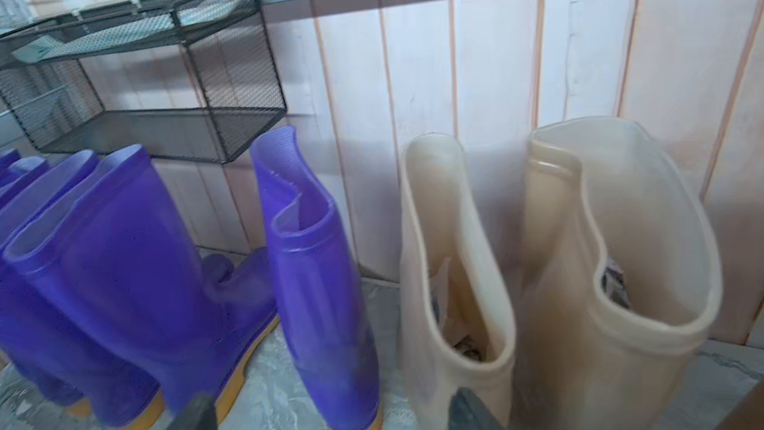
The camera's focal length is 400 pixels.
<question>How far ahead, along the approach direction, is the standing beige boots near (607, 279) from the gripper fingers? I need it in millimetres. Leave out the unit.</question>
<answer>74</answer>
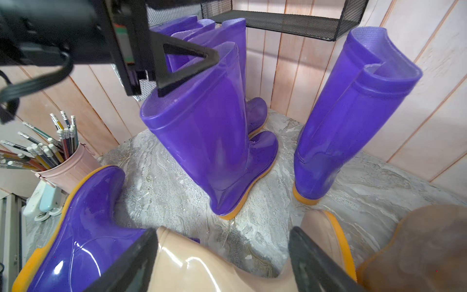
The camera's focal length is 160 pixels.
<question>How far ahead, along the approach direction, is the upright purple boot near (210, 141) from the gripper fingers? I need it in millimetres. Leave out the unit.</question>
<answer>127</answer>
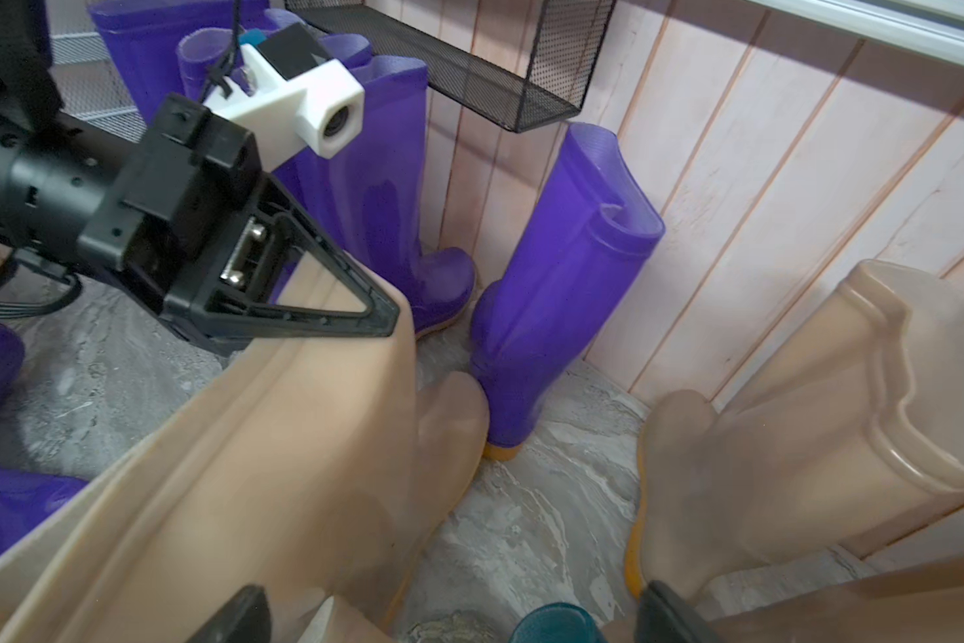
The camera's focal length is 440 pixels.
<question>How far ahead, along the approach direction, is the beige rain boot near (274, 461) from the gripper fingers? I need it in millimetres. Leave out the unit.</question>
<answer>71</answer>
